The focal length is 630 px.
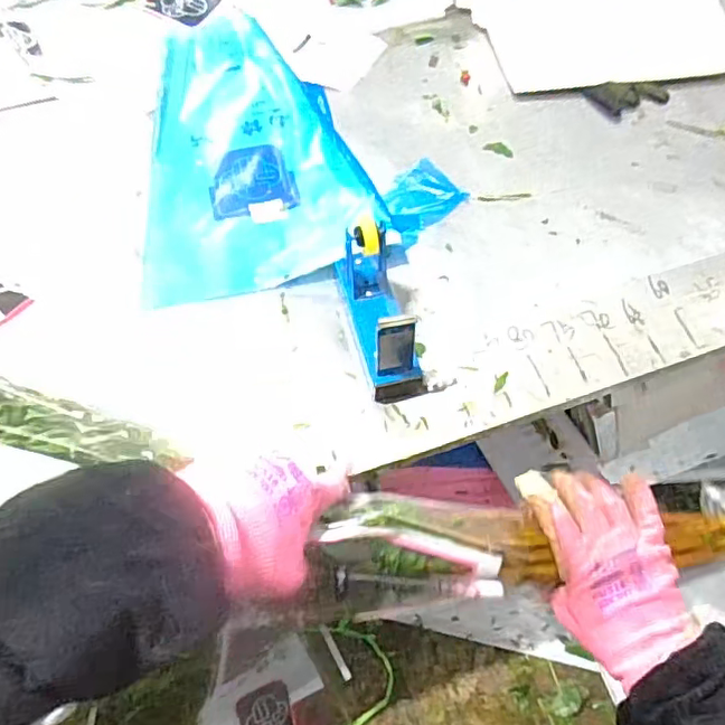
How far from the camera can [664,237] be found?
0.852m

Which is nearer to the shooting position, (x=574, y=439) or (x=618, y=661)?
(x=618, y=661)

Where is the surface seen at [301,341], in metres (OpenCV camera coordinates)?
(-0.077, -0.026, 0.799)

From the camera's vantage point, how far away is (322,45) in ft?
3.607

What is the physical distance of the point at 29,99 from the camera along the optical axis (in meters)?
1.054

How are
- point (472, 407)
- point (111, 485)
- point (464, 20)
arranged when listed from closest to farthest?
point (111, 485), point (472, 407), point (464, 20)

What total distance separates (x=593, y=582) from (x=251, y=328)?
513mm

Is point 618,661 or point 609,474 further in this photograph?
point 609,474

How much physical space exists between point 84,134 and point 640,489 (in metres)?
0.947

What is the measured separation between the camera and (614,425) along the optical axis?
1.225 meters

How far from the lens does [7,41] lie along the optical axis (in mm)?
1119

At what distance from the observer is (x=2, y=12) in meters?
1.152

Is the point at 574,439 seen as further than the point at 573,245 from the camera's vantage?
Yes

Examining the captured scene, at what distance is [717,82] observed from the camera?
3.305ft

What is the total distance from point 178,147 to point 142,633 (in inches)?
31.74

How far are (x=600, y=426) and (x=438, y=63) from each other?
735 millimetres

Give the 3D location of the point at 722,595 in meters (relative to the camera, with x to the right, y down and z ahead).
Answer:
(0.758, 0.492, 1.331)

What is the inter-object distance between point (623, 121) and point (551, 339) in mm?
434

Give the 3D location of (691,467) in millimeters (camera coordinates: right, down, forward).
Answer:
(667, 212, 1279)

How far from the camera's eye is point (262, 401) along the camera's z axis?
74.9 centimetres

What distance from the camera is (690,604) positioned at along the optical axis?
1329 mm

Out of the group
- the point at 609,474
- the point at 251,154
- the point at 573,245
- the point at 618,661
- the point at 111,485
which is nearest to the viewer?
the point at 111,485

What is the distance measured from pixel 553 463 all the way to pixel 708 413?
0.322 meters
